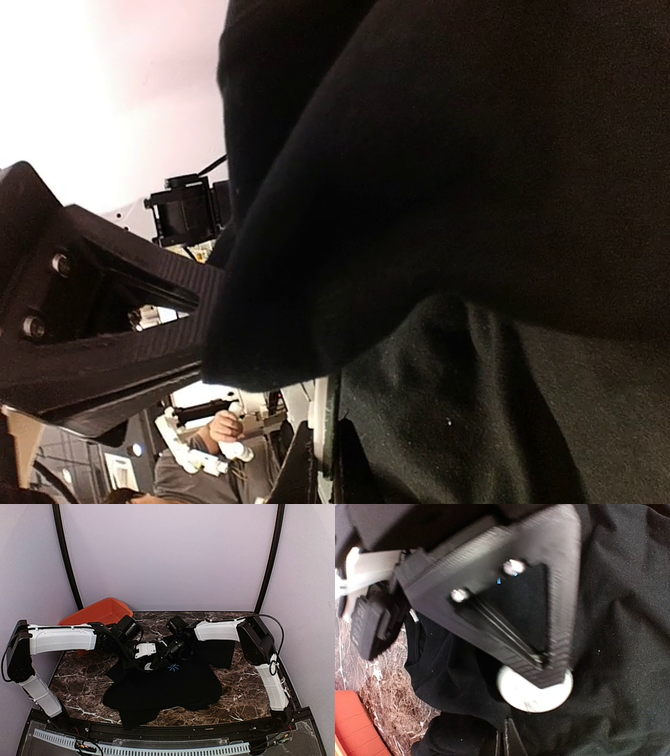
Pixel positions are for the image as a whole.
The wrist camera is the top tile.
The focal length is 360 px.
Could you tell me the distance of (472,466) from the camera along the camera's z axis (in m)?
0.12

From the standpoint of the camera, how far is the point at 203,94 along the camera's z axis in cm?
51.8

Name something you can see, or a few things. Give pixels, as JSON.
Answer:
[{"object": "clothing", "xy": [471, 157]}]

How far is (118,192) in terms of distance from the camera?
59.2cm

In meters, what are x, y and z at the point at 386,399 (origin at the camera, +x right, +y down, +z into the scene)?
(0.028, 0.069, 0.157)

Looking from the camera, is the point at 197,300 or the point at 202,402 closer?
the point at 197,300

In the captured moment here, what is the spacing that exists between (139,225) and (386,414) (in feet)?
1.17

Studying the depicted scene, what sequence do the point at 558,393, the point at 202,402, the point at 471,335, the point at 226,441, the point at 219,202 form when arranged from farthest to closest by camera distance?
the point at 202,402, the point at 226,441, the point at 219,202, the point at 471,335, the point at 558,393

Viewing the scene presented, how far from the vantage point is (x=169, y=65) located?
1.494 ft

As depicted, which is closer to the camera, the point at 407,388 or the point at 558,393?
the point at 558,393

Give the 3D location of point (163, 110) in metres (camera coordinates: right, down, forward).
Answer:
(-0.263, -0.232, 0.512)

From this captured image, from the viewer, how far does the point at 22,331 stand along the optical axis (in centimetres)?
7.1

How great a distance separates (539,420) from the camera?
107mm

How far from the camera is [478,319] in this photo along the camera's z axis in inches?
5.28

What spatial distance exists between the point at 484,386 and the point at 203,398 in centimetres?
103.4

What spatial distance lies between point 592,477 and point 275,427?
104.0cm

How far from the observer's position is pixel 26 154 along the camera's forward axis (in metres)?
0.45

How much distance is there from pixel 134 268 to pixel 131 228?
0.34 m
